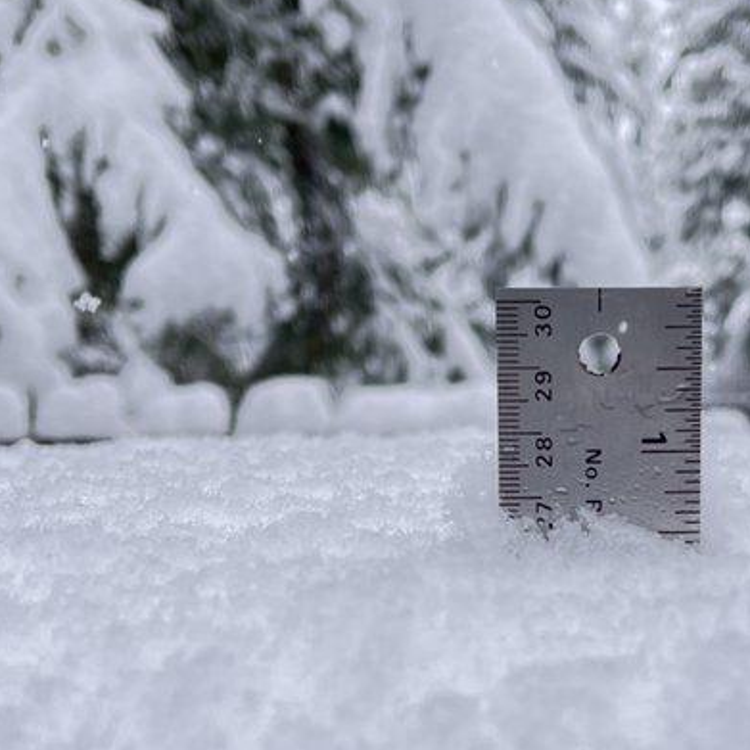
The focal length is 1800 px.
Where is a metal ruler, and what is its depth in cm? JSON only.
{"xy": [601, 405], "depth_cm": 27.2}
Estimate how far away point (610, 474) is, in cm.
27.1
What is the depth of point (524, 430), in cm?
27.1
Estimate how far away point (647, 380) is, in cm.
27.1
